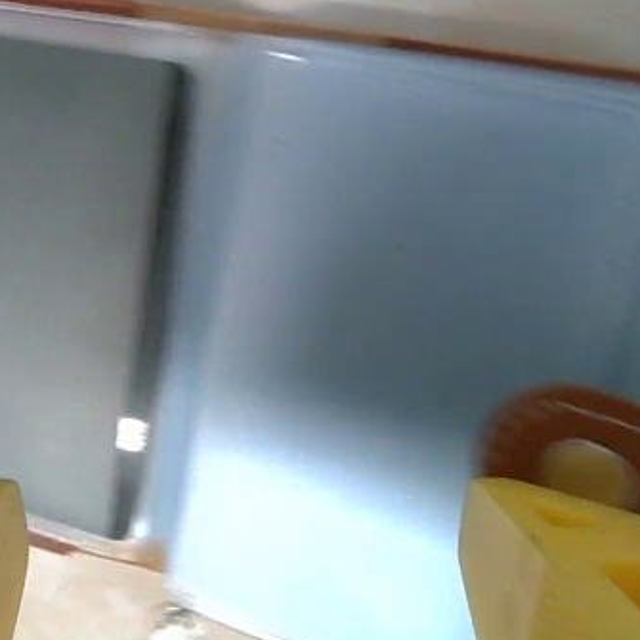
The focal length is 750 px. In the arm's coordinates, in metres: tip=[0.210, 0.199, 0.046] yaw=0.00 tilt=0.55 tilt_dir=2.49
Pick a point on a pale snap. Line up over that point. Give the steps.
Pale snap: at (577, 470)
Going straight down, the gripper lands at: (314, 441)
Gap right in the picture ≈ 0.037 m
Gap up in the picture ≈ 0.007 m, ignoring height (the point only appears below the landing spot because of the viewpoint)
Picture right, in the arm's axes = (cos(yaw), sin(yaw)) = (cos(0.00), sin(0.00)) = (1.000, 0.000)
Picture up, in the arm's axes = (-sin(yaw), cos(yaw)) = (0.000, 1.000)
Move = gap right × picture right + gap up × picture up = 0.037 × (1.000, 0.000) + 0.007 × (0.000, 1.000) = (0.037, 0.007) m
New position = tip + move = (0.210, 0.199) + (0.037, 0.007) = (0.247, 0.206) m
Distance to move = √(0.037² + 0.007²) = 0.038 m
Already lined up (within 0.02 m)? 0.038 ≥ 0.02, so no
